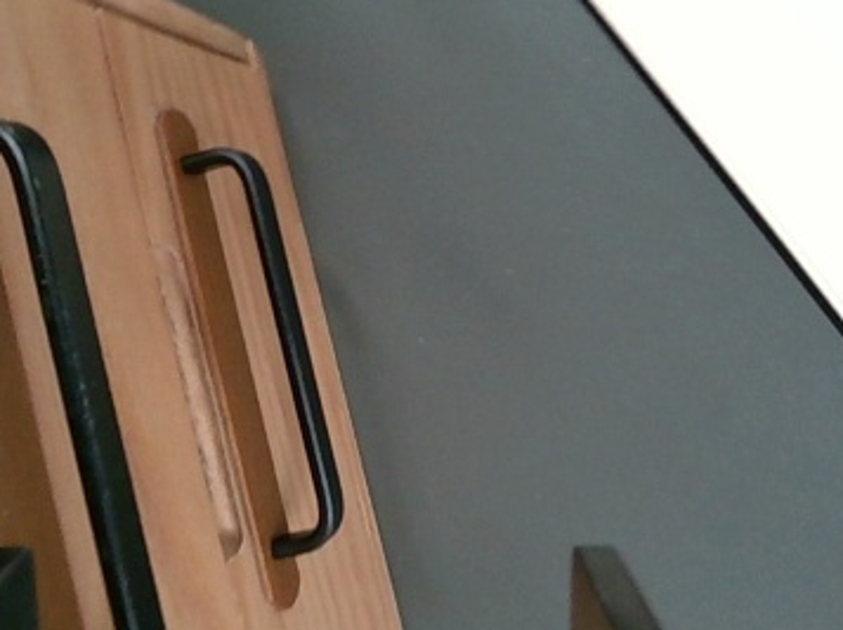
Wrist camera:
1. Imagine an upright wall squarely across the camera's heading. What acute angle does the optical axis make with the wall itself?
14°.
